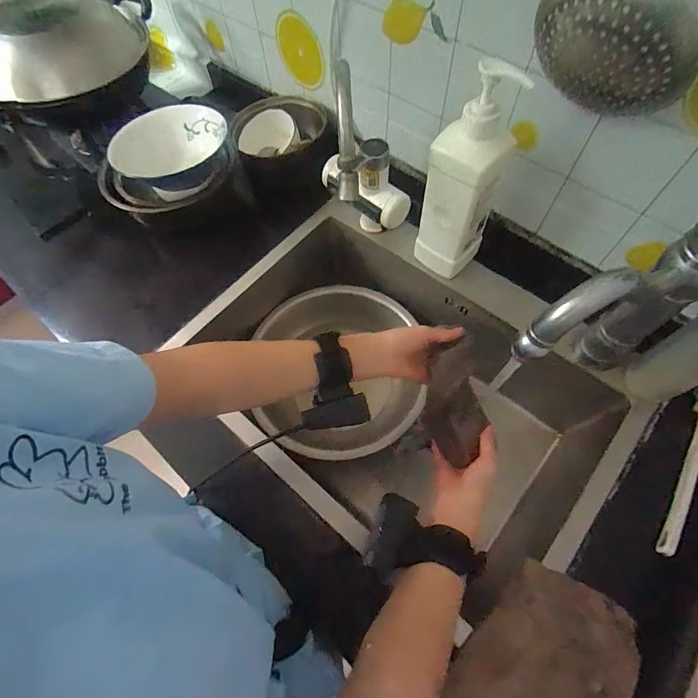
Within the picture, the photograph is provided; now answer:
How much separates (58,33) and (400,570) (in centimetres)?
90.5

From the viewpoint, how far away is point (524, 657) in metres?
0.38

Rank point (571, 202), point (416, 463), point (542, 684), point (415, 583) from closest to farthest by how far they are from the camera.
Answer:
1. point (415, 583)
2. point (542, 684)
3. point (571, 202)
4. point (416, 463)

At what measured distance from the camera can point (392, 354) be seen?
1.378 ft

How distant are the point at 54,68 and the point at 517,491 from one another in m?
1.03

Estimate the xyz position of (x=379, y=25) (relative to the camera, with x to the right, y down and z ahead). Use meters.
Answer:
(0.042, -0.443, 0.533)

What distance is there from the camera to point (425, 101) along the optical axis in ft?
1.85

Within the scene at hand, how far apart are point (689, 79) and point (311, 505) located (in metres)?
0.56

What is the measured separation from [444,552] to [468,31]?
57.8 cm

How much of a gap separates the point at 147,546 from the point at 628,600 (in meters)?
0.52

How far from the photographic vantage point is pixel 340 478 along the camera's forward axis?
645 millimetres

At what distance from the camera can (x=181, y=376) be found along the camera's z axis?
1.085 ft

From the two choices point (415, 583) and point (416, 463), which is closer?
point (415, 583)

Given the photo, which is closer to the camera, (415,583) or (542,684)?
(415,583)

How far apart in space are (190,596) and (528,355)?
0.30 metres

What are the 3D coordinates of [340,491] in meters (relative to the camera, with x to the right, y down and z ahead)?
(-0.014, 0.234, 0.639)

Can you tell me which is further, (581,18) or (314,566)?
(314,566)

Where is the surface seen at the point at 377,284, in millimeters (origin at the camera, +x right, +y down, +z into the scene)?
(53, -120, 726)

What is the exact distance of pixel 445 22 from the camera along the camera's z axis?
1.580 ft

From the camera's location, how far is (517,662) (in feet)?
1.24

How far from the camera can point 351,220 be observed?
0.67 meters

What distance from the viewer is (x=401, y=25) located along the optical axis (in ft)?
1.68

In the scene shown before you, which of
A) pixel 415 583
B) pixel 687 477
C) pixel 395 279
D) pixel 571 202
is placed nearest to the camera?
pixel 415 583
